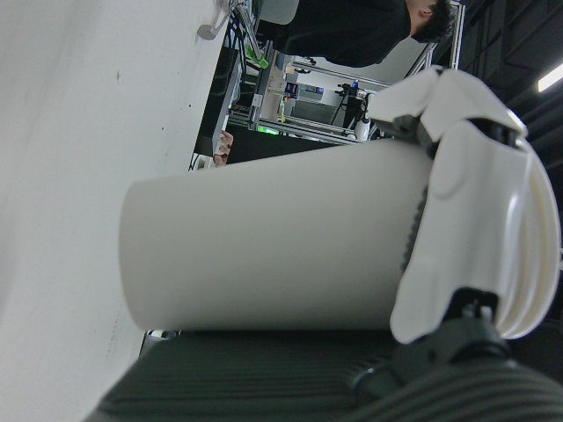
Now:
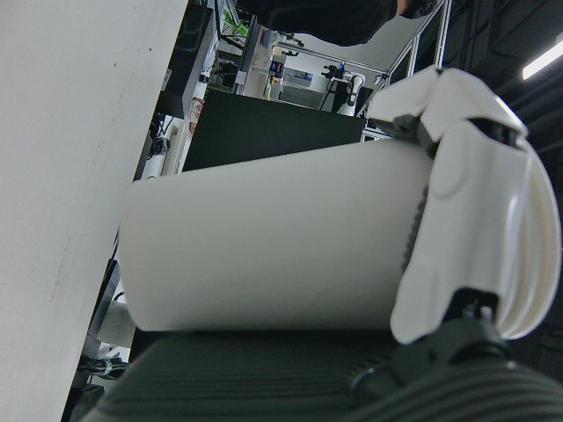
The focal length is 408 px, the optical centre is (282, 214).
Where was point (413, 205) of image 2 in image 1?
moved
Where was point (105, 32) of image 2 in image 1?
[156, 103]
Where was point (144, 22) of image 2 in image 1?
[186, 83]
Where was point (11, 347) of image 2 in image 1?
[76, 405]
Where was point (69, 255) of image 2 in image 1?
[122, 309]
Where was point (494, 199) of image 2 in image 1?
moved
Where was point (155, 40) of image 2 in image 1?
[194, 96]
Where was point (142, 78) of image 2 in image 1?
[182, 133]
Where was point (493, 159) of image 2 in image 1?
moved
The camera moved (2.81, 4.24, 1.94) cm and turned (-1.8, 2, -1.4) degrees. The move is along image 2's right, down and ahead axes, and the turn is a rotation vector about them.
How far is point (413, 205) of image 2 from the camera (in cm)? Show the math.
Match in image 1: it moved, so can't triangulate
Depth ≈ 9.9 cm
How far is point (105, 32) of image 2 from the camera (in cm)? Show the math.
Match in image 1: (156, 103)
Lens distortion: small
Without the rotation = (156, 103) rotated by (1.8, -2, 1.4) degrees = (142, 84)
Shift in y = 84 - 32 = 52 px
Pixels from centre = 84 - 214 = -130 px
Depth = (focal length * move down - pixels from centre * move ahead) / shift = (408 * 4.24 - (-130) * 1.94) / 52 = (1729.92 - (-252.2)) / 52 = 1982.12 / 52 = 38.1 cm
